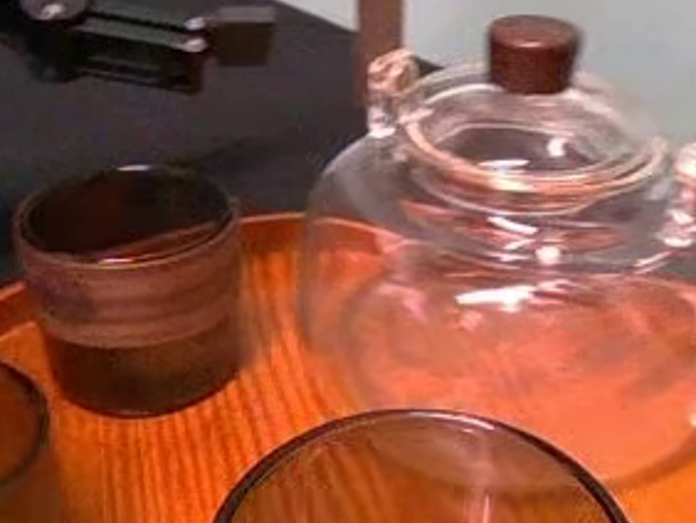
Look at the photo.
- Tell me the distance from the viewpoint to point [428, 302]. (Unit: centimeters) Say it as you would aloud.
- Twenty-seven centimetres.
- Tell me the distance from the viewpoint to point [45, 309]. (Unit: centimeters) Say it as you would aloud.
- Thirty centimetres.
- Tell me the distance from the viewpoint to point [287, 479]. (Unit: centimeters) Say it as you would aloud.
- Seventeen centimetres.
